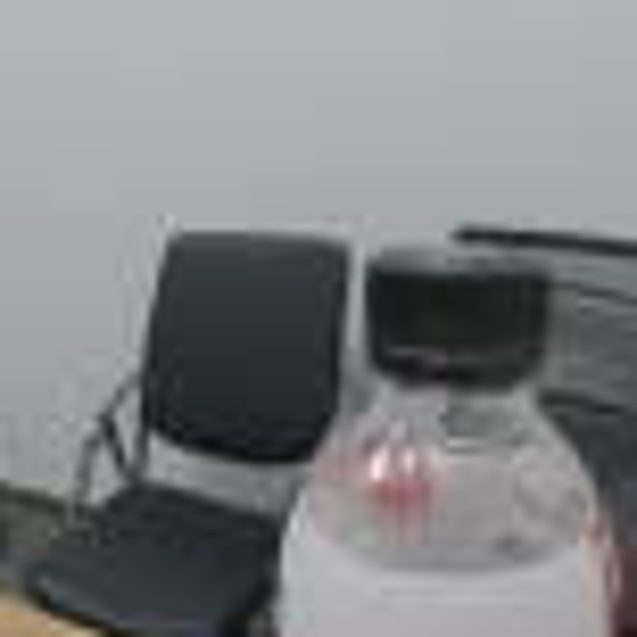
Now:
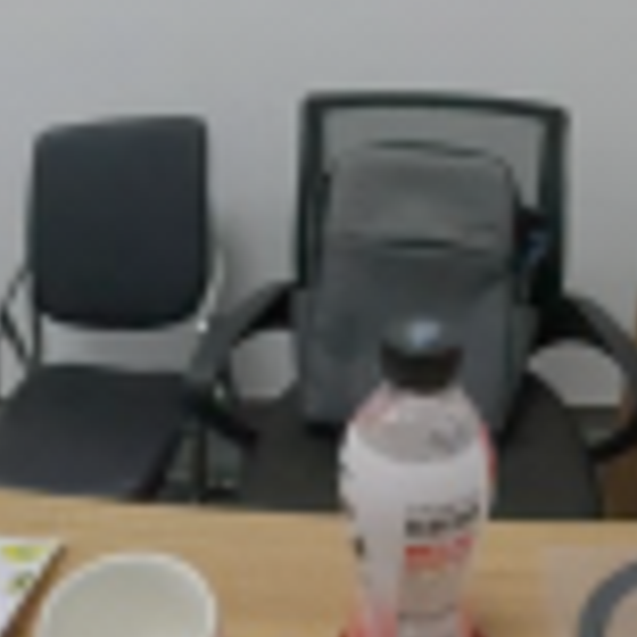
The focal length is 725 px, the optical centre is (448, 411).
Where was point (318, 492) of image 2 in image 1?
out of view
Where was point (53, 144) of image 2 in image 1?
[185, 250]
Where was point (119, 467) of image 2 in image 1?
[193, 608]
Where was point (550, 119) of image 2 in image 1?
out of view
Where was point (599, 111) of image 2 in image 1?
out of view
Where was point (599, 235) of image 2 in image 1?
out of view
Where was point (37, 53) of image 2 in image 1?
[181, 155]
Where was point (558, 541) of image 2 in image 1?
out of view
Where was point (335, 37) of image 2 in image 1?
[494, 174]
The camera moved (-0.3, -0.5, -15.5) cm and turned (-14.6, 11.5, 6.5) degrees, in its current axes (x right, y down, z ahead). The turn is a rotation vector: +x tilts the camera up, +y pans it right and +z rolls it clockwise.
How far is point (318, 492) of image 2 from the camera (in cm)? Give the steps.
In image 1: out of view, so can't triangulate
Depth ~ 95.6 cm
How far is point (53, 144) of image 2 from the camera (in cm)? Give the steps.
In image 1: (185, 250)
Lens distortion: too large to triangulate
Depth ~ 113.8 cm
